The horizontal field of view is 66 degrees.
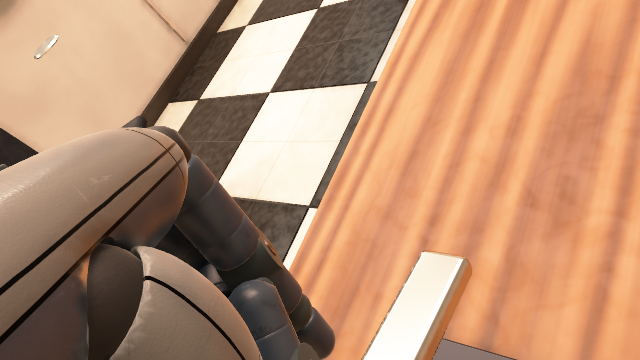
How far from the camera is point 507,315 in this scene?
1.257 feet

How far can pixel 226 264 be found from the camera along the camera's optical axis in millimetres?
141

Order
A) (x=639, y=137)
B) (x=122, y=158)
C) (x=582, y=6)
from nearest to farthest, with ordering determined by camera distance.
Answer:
1. (x=122, y=158)
2. (x=639, y=137)
3. (x=582, y=6)

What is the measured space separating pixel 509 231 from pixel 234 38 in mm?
2852

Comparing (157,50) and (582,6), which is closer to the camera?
(582,6)

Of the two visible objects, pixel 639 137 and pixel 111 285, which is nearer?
pixel 111 285

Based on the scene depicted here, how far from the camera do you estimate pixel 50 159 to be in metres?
0.09

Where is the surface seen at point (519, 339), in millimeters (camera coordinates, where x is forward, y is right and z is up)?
(368, 150, -120)

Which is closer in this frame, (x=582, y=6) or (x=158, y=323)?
(x=158, y=323)

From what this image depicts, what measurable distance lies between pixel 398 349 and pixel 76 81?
9.319ft

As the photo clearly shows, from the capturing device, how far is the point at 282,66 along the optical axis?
2.49 meters

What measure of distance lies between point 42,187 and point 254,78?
2.58 meters

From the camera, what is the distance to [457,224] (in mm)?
455

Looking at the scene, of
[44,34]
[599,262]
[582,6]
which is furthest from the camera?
[44,34]

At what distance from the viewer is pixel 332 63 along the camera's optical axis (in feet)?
7.38

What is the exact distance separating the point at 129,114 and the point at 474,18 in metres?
2.60

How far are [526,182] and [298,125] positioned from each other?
171.3 cm

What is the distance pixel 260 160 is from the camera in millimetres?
2120

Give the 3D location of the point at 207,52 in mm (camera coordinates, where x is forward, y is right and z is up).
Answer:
(3140, -722, 818)

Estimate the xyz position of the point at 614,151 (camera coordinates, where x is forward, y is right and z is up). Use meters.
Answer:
(0.412, 0.248, 0.024)

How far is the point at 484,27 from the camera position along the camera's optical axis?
0.59 metres

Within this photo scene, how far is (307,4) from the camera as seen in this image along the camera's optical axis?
2743 mm
